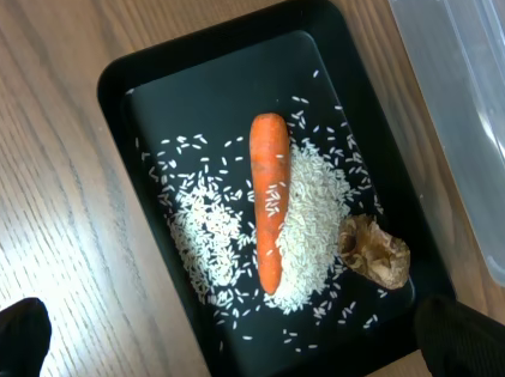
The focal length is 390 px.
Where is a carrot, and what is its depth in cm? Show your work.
Location: (270, 140)
Endpoints: (267, 114), (277, 286)
Apparent span = √((277 - 267)² + (286 - 114)²) = 172 px
True span ≈ 13.0 cm
Distance = focal length × true span / apparent span = 390 × 13.0 / 172 = 29.5 cm
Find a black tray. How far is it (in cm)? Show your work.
Location: (227, 74)
Endpoints: (161, 251), (398, 153)
Apparent span = √((398 - 161)² + (251 - 153)²) = 256 px
True span ≈ 19.4 cm
Distance = focal length × true span / apparent span = 390 × 19.4 / 256 = 29.6 cm
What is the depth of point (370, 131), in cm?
30.7
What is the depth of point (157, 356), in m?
0.296
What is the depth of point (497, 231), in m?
0.308
